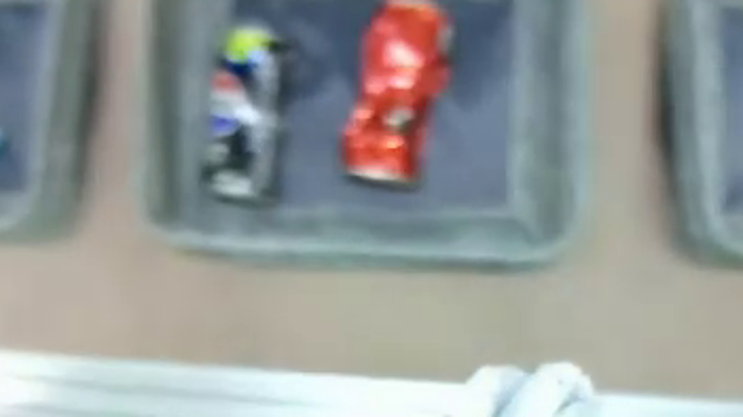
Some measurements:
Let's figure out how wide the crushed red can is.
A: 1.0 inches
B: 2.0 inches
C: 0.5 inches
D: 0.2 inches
B

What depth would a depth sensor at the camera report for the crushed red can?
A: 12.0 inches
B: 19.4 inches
B

